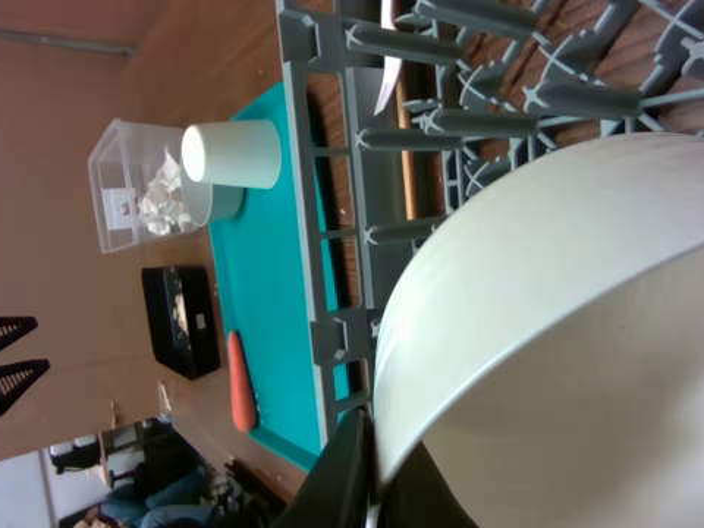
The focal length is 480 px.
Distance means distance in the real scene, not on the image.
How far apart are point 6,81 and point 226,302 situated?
2.066 ft

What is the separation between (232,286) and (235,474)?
0.304 metres

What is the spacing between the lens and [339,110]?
42.4cm

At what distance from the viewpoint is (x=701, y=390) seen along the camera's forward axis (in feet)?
0.428

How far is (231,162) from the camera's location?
1.587 feet

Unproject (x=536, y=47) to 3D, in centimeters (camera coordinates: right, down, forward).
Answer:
(10.0, -11.8, 25.3)

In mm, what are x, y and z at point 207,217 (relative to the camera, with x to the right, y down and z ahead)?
(-183, -59, 615)

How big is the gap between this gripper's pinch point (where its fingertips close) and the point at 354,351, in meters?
0.172

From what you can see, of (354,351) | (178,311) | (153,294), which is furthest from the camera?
(153,294)

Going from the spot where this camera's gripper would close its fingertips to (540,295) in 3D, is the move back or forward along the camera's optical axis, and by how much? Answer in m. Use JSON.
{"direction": "back", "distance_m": 0.031}

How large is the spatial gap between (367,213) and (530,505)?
0.204 meters

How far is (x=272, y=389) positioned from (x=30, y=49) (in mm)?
811

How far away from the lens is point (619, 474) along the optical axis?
0.133m

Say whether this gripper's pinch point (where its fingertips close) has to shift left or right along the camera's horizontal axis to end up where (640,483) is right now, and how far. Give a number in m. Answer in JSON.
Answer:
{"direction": "right", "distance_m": 0.078}

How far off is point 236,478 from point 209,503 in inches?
3.35

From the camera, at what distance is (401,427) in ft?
0.233

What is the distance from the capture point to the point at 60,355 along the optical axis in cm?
98.8

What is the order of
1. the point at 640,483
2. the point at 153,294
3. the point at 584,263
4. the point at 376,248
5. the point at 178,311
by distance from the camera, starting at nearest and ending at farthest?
1. the point at 584,263
2. the point at 640,483
3. the point at 376,248
4. the point at 178,311
5. the point at 153,294

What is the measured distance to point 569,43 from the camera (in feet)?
0.698

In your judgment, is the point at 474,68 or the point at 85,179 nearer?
the point at 474,68

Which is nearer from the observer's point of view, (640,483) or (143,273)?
(640,483)

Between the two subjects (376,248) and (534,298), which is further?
(376,248)

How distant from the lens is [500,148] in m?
0.278

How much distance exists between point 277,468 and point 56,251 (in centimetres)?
66.5

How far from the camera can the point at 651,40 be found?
0.688 feet

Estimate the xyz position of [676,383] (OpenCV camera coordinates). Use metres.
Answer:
(0.095, 0.035, 0.133)

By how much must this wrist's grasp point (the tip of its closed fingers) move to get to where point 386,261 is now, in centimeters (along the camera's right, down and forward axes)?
(1.8, -3.6, 20.8)
